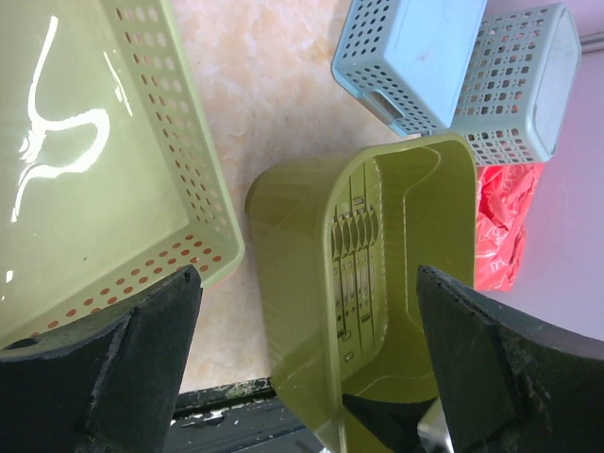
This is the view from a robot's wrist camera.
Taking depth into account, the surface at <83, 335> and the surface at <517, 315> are 0.103 metres apart.
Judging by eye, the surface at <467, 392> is 0.101 metres from the camera.
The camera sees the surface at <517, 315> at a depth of 0.093 metres.
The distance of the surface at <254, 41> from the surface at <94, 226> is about 0.269 metres.
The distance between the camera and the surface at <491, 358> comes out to 0.087 metres.
